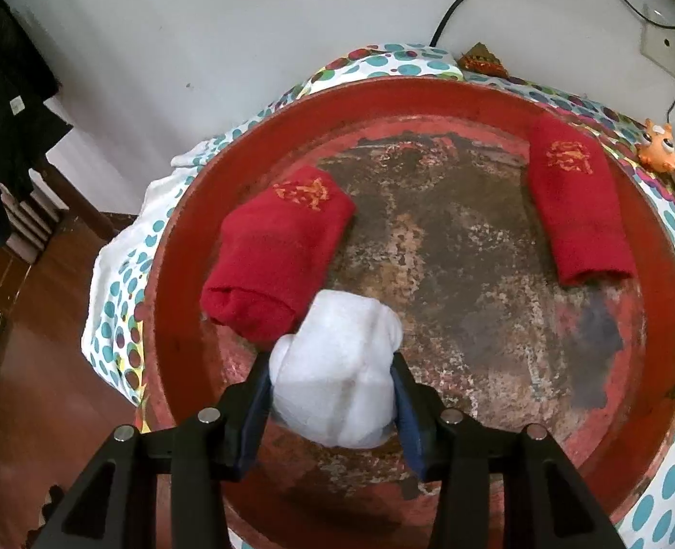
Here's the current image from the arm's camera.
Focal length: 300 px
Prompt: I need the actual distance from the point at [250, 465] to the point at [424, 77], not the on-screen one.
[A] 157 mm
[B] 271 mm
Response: B

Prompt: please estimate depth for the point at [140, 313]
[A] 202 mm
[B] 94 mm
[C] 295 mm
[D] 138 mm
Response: C

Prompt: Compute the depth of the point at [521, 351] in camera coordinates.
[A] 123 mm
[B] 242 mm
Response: A

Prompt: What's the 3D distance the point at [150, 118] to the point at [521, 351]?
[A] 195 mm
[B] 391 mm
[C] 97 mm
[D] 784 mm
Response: D

